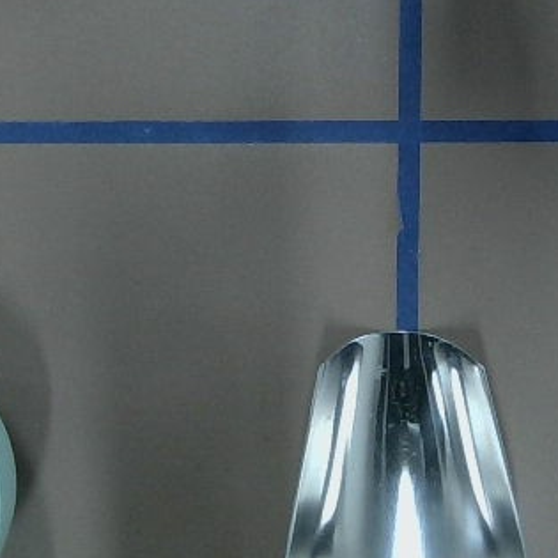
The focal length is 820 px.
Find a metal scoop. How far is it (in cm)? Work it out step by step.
Location: (404, 557)
Endpoints: (294, 510), (514, 510)
Size in the image = 514 − 294 = 220 px
Actual size ≈ 9.3 cm
Distance = focal length × actual size ÷ size in the image = 820 × 9.3 ÷ 220 = 34.7 cm
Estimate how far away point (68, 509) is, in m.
0.37
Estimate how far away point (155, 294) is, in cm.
37.1
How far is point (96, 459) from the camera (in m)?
0.37
